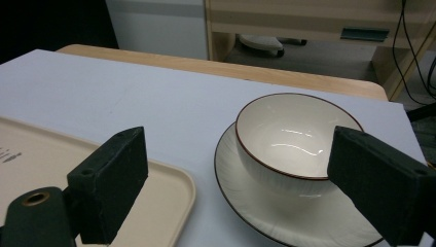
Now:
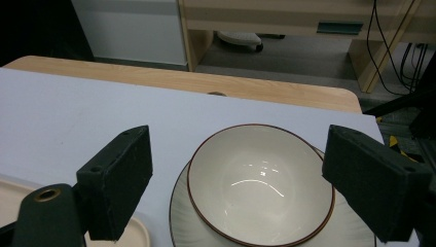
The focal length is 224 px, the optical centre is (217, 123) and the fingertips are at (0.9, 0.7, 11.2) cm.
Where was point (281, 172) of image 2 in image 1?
[314, 137]
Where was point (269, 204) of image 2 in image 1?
[303, 164]
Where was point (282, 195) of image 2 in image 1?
[314, 154]
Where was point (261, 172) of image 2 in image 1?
[296, 137]
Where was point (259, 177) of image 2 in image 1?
[294, 141]
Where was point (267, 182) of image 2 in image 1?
[301, 147]
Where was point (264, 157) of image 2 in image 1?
[300, 124]
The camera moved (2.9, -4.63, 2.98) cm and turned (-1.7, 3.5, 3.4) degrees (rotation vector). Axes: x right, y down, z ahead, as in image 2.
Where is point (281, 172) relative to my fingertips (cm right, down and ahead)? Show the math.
Same point in image 1: (314, 137)
Lens distortion: small
With the camera's turn undone = (314, 137) rotated by (1.7, -3.5, -3.4) degrees = (299, 125)
Shift in y = 125 − 172 = -47 px
Pixels from centre = 125 − 123 = 2 px
Depth = (focal length × move down − pixels from centre × move ahead) / shift = (224 × (-4.63) − 2 × 2.98) / (-47) = (-1037.12 − 5.96) / (-47) = -1043.08 / (-47) = 22.2 cm
Right of the camera = (x − centre x) × depth / focal length = (281 − 217) × 22.2 / 224 = 6.3 cm
Down from the camera = (y − centre y) × depth / focal length = (172 − 123) × 22.2 / 224 = 4.9 cm
Offset = (right, down, depth) − fingertips = (6.3, 4.9, 22.2) − (0.9, 0.7, 11.2) = (5.4, 4.2, 11.0) cm
Is that point where the fingertips would close? no
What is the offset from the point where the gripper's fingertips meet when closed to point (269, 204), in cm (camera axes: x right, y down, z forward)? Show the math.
Same point in image 1: (303, 164)
Lens distortion: small
With the camera's turn undone = (303, 164) rotated by (1.7, -3.5, -3.4) degrees = (289, 152)
Shift in y = 152 − 204 = -52 px
Pixels from centre = 152 − 123 = 29 px
Depth = (focal length × move down − pixels from centre × move ahead) / shift = (224 × (-4.63) − 29 × 2.98) / (-52) = (-1037.12 − 86.42) / (-52) = -1123.54 / (-52) = 21.6 cm
Right of the camera = (x − centre x) × depth / focal length = (269 − 217) × 21.6 / 224 = 5.0 cm
Down from the camera = (y − centre y) × depth / focal length = (204 − 123) × 21.6 / 224 = 7.8 cm
Offset = (right, down, depth) − fingertips = (5.0, 7.8, 21.6) − (0.9, 0.7, 11.2) = (4.1, 7.1, 10.4) cm
Is that point where the fingertips would close? no
